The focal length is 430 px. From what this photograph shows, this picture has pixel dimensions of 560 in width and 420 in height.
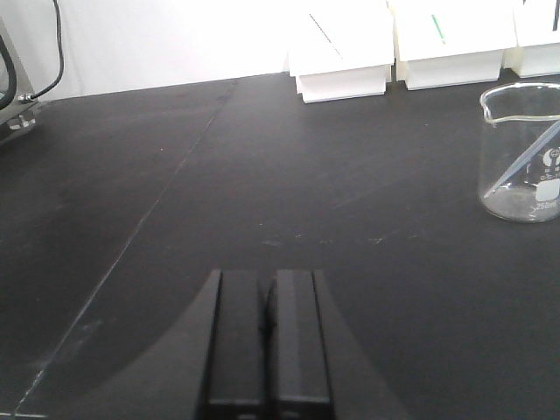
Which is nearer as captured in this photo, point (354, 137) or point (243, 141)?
point (354, 137)

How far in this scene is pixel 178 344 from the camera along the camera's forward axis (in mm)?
82

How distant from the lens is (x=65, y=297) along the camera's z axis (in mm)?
363

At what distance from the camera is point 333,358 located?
79mm

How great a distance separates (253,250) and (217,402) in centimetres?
30.6

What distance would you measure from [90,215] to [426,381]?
0.384 m

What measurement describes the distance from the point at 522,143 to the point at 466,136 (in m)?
0.189

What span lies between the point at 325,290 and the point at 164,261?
0.308 m

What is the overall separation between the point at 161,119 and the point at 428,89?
1.418 feet

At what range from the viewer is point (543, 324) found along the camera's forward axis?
0.264m

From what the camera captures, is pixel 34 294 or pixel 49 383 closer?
pixel 49 383

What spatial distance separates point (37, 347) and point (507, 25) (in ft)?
2.179

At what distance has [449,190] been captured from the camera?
0.409 m

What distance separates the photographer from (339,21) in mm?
724

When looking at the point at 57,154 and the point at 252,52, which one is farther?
the point at 252,52

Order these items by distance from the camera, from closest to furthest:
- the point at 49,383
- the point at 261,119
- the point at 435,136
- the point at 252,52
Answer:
the point at 49,383
the point at 435,136
the point at 261,119
the point at 252,52

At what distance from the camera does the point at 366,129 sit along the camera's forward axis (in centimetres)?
56.5

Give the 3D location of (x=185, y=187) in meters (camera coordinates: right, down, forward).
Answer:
(-0.099, -0.002, 0.507)

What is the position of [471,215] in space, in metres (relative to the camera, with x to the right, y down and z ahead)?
(0.169, 0.022, 0.370)

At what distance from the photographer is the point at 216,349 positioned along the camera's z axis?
84mm

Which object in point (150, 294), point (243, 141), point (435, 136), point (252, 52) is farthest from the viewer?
point (252, 52)

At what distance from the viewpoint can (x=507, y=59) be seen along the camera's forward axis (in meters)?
0.666

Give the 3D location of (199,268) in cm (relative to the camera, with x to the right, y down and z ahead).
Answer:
(-6.0, 6.7, 36.8)
